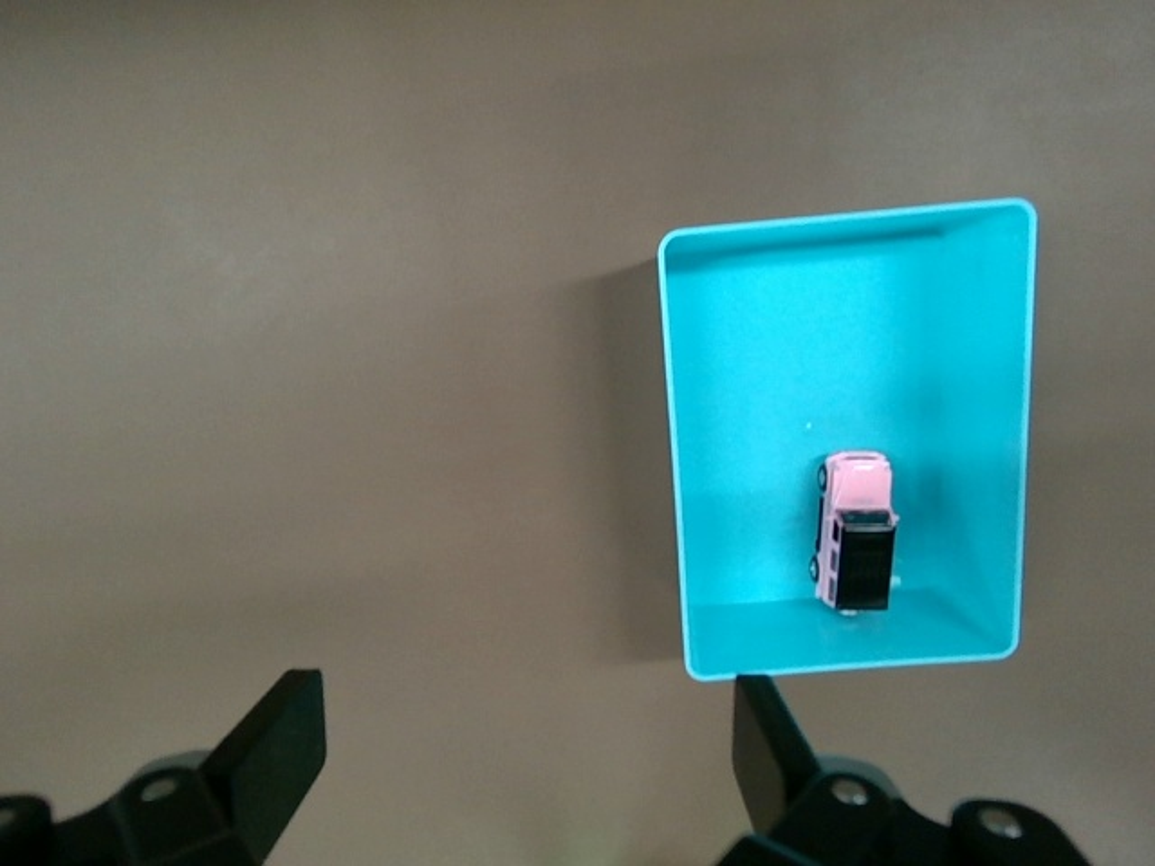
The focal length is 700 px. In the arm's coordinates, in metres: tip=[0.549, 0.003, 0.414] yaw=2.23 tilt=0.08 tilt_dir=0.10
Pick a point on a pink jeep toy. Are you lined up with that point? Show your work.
Pink jeep toy: pixel (852, 558)
Where the gripper would land: (584, 417)
Error right in the image ≈ 0.212 m
Error up in the image ≈ -0.106 m
Image right, in the arm's axes = (cos(yaw), sin(yaw)) = (cos(2.23), sin(2.23)) = (-0.612, 0.790)
Image up, in the arm's axes = (-sin(yaw), cos(yaw)) = (-0.790, -0.612)
Move = error right * image right + error up * image up = 0.212 * (-0.612, 0.790) + (-0.106) * (-0.790, -0.612) = (-0.046, 0.232) m
Target = tip + move = (0.549, 0.003) + (-0.046, 0.232) = (0.503, 0.235) m
Length of the move = sqrt((-0.046)^2 + 0.232^2) = 0.237 m
Lined up (within 0.02 m)? 0.237 >= 0.02, so no
